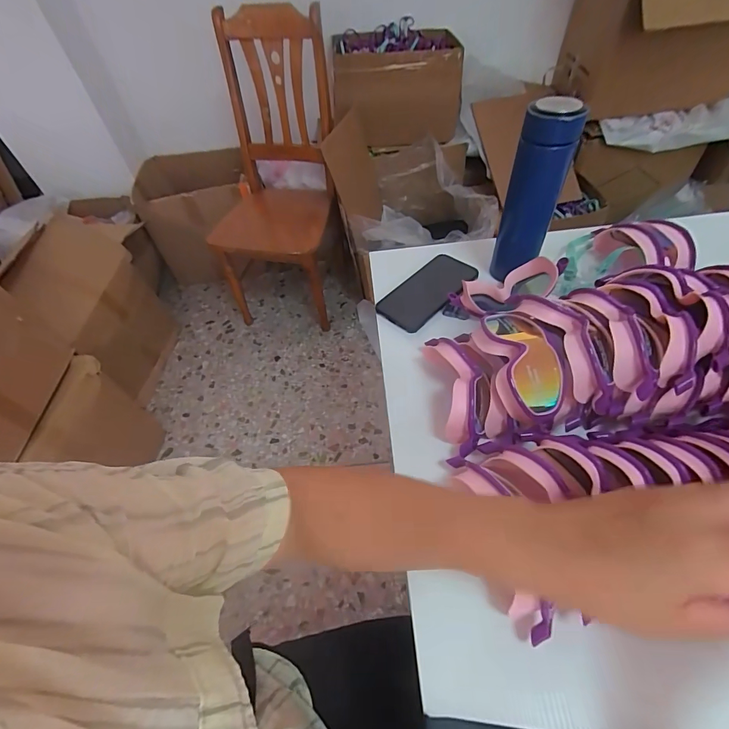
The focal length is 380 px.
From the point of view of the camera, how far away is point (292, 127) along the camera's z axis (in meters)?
1.574

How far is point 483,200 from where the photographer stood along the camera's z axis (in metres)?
1.261

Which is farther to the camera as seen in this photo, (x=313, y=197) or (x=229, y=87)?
(x=229, y=87)

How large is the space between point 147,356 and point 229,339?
30.9 cm

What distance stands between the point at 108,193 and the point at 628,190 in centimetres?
218.6

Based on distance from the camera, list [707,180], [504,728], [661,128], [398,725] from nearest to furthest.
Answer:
[504,728] < [398,725] < [661,128] < [707,180]

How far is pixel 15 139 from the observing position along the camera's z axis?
155.5cm

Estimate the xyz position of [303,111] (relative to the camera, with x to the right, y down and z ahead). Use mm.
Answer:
(-248, -1026, 1528)

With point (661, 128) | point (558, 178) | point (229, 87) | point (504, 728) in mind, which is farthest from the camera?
point (229, 87)

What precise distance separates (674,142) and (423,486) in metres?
1.599

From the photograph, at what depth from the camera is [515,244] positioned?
0.528 m

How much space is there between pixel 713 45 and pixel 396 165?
92.3cm

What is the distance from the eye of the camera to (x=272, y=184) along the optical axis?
4.906 ft

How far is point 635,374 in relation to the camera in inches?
13.97

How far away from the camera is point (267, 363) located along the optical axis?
146.1 centimetres

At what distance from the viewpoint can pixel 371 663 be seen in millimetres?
512

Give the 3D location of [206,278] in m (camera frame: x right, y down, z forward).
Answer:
(-0.699, -0.382, 1.670)

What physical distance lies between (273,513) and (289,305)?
1424 mm

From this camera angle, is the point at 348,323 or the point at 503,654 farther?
the point at 348,323

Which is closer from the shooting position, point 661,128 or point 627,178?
point 661,128

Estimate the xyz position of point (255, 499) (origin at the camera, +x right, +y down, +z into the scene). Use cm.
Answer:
(-8.3, 10.3, 28.6)

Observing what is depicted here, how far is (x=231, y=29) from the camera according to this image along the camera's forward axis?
122.6 cm

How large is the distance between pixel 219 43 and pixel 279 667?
6.136 ft
